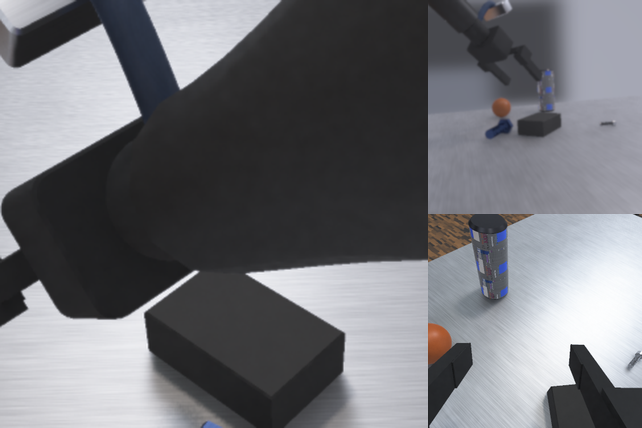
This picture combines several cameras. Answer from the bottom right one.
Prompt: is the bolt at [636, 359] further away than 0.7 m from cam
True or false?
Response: False.

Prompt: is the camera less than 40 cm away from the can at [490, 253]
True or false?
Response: True.

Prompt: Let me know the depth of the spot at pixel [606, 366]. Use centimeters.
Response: 27.9 cm.

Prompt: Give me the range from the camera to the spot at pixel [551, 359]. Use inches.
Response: 10.8 in.

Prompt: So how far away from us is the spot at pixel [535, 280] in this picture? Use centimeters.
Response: 38.1 cm.

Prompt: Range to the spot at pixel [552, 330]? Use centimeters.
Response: 30.9 cm.

